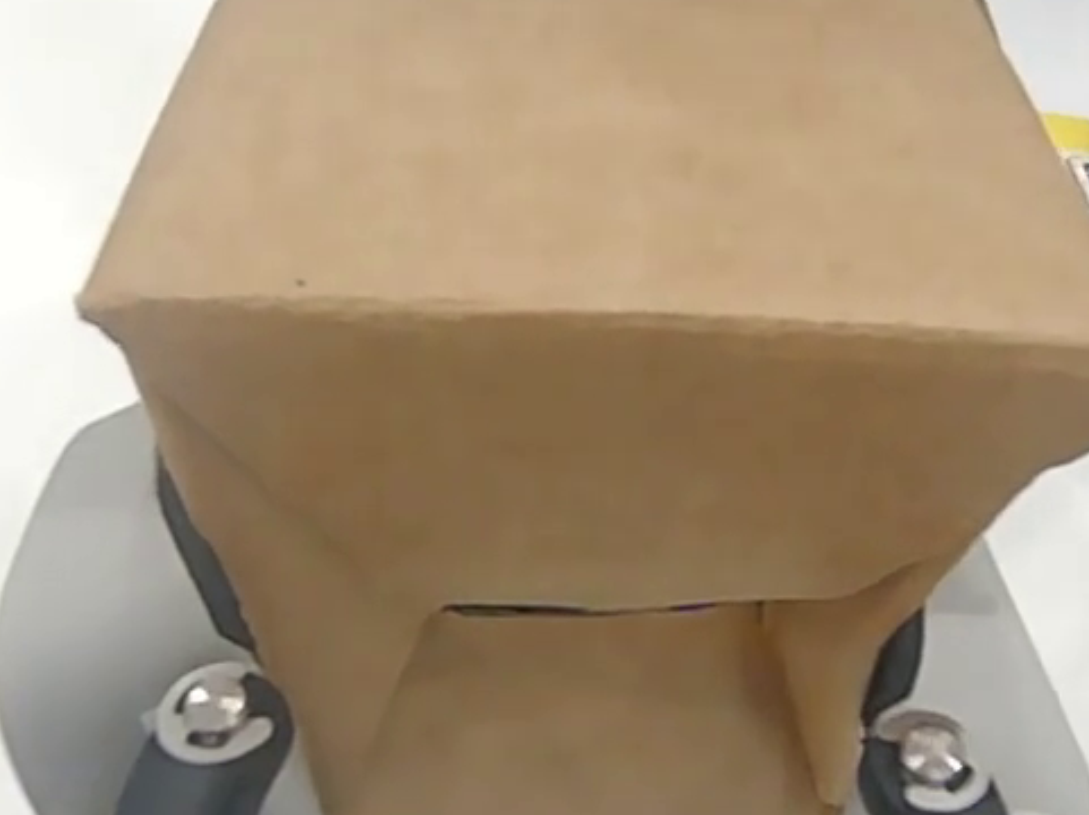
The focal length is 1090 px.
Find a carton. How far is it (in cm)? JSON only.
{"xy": [596, 277], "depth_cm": 7.4}
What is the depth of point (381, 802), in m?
0.126
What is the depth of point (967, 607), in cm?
10.8
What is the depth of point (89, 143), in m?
0.394
